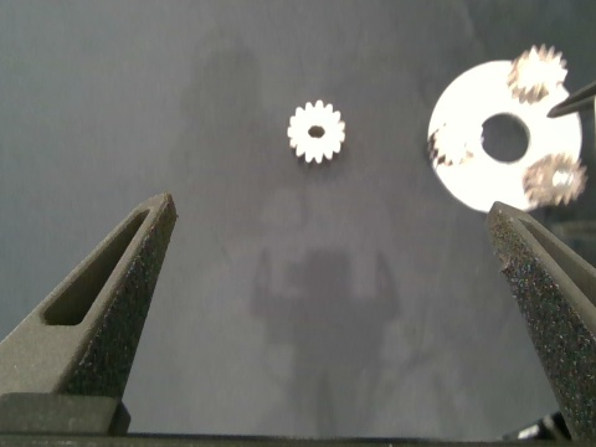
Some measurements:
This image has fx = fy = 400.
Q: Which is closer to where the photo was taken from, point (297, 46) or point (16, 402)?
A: Point (16, 402)
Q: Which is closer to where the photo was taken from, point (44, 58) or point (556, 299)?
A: Point (556, 299)
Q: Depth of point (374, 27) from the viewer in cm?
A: 38.7 cm
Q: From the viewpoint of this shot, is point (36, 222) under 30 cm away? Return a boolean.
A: False
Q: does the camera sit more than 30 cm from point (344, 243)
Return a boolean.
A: True
